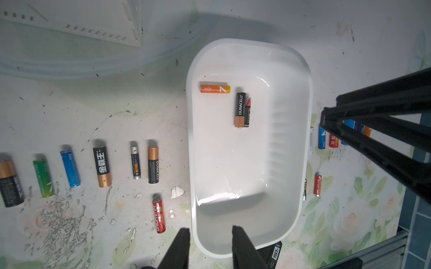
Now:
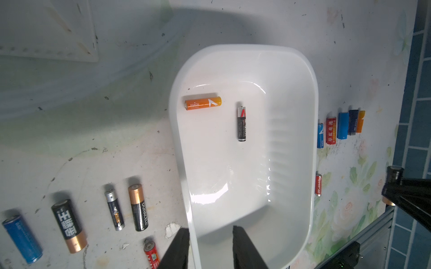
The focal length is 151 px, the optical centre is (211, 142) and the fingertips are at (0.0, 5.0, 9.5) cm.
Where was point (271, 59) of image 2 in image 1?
[274, 56]
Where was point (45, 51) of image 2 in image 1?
[109, 34]
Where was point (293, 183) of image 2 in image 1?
[287, 173]
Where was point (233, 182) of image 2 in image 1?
[234, 162]
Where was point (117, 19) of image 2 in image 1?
[158, 18]
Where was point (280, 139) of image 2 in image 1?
[280, 131]
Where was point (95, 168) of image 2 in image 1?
[126, 126]
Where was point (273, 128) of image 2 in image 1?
[274, 121]
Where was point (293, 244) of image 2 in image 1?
[282, 225]
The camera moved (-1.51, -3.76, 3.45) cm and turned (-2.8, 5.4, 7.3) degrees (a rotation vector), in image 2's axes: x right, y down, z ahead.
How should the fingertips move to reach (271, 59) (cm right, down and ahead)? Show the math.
Same point in image 1: (274, 56)
Lens distortion: small
Corrected for the turn = (274, 56) rotated by (2.8, -5.4, -7.3) degrees = (248, 42)
Parallax in x = 248 - 271 = -23 px
Pixels from centre = 248 - 211 = 37 px
Depth = (focal length × move right - pixels from centre × move ahead) / parallax = (151 × (-1.51) - 37 × 3.45) / (-23) = (-228.01 - 127.65) / (-23) = -355.66 / (-23) = 15.5 cm
Right of the camera ≈ 6.2 cm
Down from the camera ≈ -8.0 cm
Offset = (right, down, depth) - fingertips = (6.2, -8.0, 15.5) - (0.0, 5.0, 9.5) = (6.2, -13.0, 6.0) cm
Between the fingers? no
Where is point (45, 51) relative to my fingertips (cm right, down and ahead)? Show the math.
Same point in image 1: (109, 34)
Lens distortion: small, but non-square pixels can throw off triangulation
Depth by eye ≈ 11.2 cm
Right of the camera ≈ -12.2 cm
Down from the camera ≈ -6.4 cm
Offset = (right, down, depth) - fingertips = (-12.2, -6.4, 11.2) - (0.0, 5.0, 9.5) = (-12.2, -11.4, 1.7) cm
Between the fingers? no
